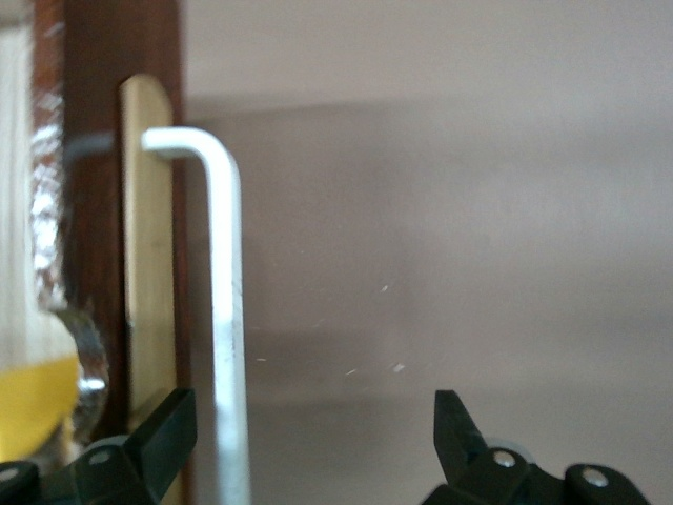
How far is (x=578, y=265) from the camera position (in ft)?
0.907

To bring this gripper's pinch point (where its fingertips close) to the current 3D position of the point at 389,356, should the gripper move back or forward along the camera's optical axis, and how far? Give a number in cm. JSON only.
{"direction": "forward", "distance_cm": 12.3}

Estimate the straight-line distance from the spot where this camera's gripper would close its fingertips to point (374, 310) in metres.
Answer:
0.133

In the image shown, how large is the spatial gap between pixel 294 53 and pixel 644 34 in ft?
0.802

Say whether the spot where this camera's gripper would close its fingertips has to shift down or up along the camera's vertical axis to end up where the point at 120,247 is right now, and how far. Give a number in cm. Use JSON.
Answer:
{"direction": "up", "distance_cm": 6.5}

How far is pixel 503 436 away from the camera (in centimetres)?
27.7

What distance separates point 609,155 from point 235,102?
0.271 meters

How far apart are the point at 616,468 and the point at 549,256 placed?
0.481 ft

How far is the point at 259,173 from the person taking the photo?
304 mm

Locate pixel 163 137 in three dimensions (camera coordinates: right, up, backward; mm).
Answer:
(-64, 43, -147)

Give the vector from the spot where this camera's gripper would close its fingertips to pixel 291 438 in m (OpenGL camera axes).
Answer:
(-0.024, -0.068, -0.127)

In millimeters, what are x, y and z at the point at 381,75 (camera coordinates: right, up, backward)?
(30, 133, -298)

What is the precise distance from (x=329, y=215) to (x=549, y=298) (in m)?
0.163

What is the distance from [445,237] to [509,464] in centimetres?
20.0

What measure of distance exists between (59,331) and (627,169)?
0.351 meters

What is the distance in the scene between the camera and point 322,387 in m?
0.291

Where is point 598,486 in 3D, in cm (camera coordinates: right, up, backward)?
(5.9, -5.2, -9.2)

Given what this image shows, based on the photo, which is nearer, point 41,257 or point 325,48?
point 41,257

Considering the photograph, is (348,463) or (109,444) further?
(348,463)

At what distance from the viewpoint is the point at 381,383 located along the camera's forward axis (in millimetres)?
287

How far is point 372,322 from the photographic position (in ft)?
0.950

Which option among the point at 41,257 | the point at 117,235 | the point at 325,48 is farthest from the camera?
the point at 325,48

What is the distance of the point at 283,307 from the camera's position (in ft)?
0.974

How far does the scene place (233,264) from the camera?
144 millimetres

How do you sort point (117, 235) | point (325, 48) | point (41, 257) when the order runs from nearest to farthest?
point (41, 257) < point (117, 235) < point (325, 48)

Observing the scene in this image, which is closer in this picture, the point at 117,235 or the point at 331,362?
the point at 117,235

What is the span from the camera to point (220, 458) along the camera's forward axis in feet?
0.460
